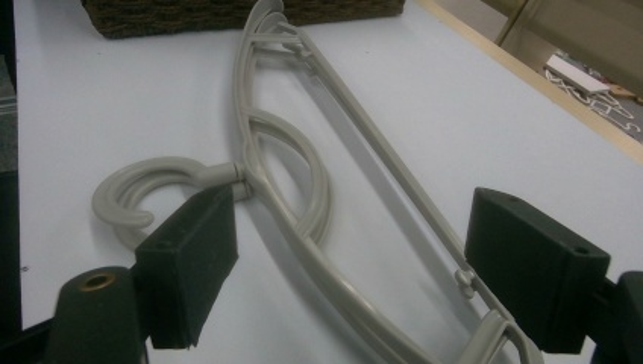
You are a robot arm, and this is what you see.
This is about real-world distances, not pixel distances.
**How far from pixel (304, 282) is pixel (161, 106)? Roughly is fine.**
0.18 m

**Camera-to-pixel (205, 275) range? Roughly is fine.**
0.08 m

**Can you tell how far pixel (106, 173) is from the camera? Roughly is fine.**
0.22 m

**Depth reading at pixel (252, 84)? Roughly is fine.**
0.30 m

